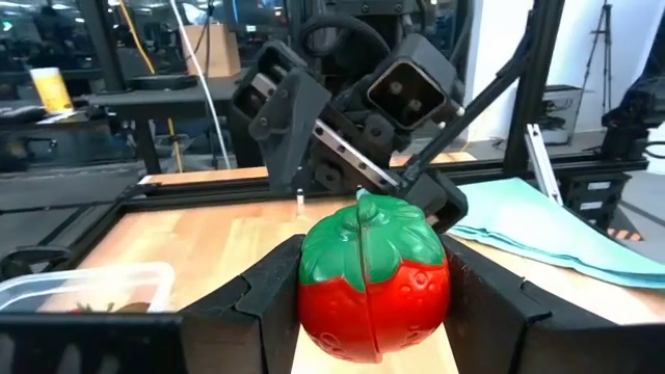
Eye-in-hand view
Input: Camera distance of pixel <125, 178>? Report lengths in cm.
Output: around 278.8 cm
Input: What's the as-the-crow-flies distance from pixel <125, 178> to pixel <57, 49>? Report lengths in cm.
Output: around 139.8 cm
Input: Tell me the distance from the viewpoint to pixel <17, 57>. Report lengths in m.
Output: around 2.959 m
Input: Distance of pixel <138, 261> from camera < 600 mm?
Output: yes
